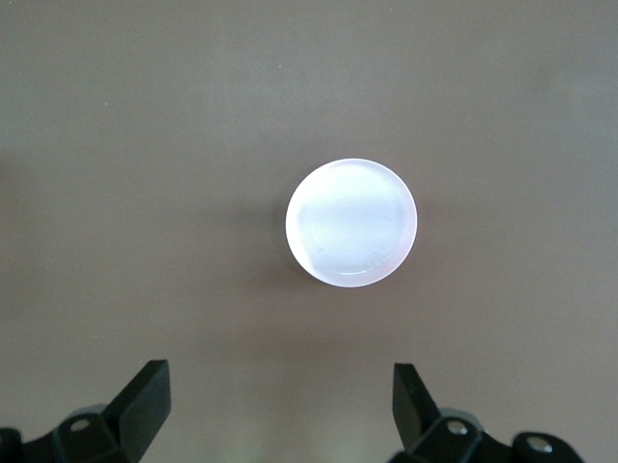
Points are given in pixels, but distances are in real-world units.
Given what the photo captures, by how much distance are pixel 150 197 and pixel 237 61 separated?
0.737 feet

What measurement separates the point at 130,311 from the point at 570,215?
26.60 inches

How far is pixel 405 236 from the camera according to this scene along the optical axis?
547 millimetres

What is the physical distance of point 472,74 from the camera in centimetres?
51.4

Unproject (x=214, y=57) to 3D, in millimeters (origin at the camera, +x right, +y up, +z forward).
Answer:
(-126, 232, 506)

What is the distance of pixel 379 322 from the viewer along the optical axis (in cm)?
59.0

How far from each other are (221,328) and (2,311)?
0.34m

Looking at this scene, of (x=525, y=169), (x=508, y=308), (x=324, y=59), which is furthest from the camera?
(x=508, y=308)

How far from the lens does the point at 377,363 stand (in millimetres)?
605

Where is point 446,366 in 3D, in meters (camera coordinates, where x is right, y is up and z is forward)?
(0.219, -0.217, 0.607)

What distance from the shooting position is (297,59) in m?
0.51

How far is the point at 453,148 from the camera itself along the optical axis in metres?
0.53

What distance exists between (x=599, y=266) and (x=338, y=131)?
0.45 metres

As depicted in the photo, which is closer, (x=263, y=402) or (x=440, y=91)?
(x=440, y=91)

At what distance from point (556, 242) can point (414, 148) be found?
0.26 meters

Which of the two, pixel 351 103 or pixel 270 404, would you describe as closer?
pixel 351 103

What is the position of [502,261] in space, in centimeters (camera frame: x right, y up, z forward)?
(29.1, -4.5, 57.1)

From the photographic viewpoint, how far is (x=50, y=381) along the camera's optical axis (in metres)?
0.61

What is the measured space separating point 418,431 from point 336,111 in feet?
1.53

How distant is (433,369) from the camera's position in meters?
0.61

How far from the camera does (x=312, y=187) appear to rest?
53.6cm

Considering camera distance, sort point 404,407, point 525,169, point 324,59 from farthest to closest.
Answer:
point 525,169
point 324,59
point 404,407

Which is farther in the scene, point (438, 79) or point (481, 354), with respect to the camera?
point (481, 354)
